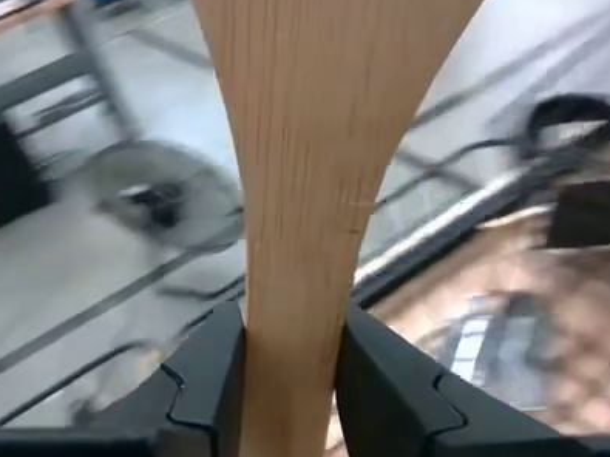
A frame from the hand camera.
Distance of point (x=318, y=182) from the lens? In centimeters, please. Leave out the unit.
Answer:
8.0
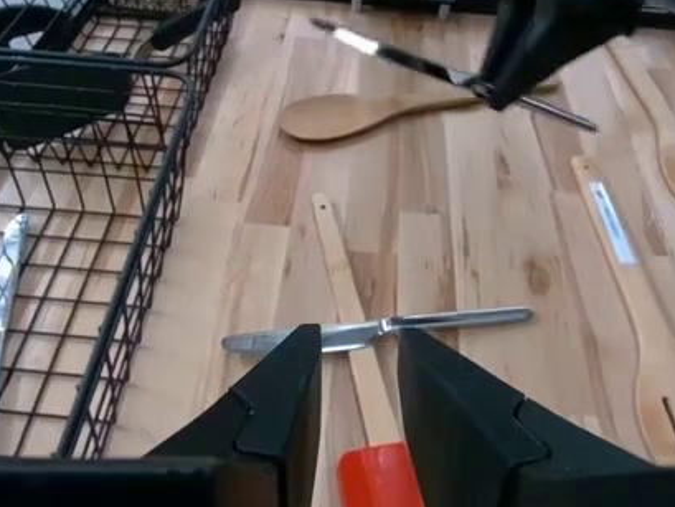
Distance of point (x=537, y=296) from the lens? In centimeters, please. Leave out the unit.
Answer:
41.3
